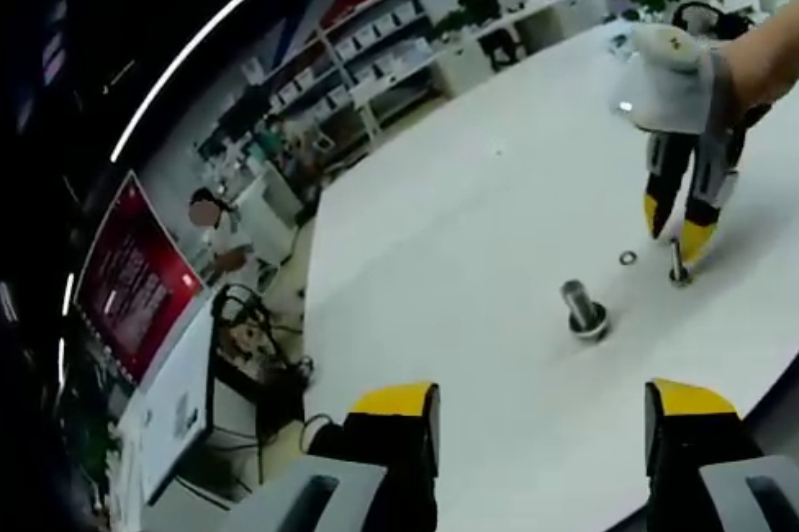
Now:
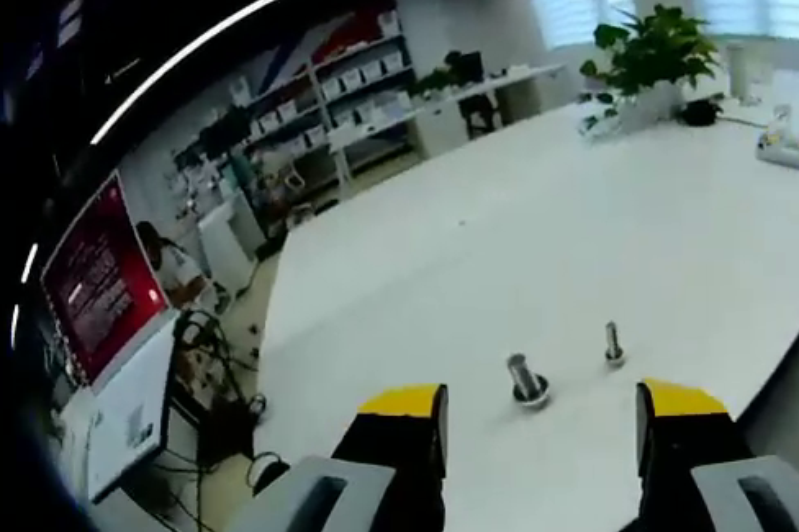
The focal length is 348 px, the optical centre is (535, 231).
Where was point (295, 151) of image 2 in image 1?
[319, 115]
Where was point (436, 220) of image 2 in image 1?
[470, 154]
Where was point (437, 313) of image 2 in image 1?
[482, 248]
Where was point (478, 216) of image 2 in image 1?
[514, 145]
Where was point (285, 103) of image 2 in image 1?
[302, 72]
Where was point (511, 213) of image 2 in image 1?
[548, 137]
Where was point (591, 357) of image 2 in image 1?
[653, 279]
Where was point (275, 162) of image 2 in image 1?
[301, 130]
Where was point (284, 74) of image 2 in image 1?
[295, 44]
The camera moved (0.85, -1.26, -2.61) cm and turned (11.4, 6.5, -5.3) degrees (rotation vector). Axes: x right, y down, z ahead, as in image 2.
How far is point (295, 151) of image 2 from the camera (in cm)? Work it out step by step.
In image 1: (319, 115)
Lens distortion: too large to triangulate
Depth ≈ 416.1 cm
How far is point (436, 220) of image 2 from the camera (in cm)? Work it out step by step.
In image 1: (470, 154)
Lens distortion: small
Without the rotation = (470, 154) rotated by (-11.4, -6.5, 5.3) degrees = (435, 216)
Shift in y = 216 - 220 = -4 px, too small to triangulate
Depth ≈ 76.5 cm
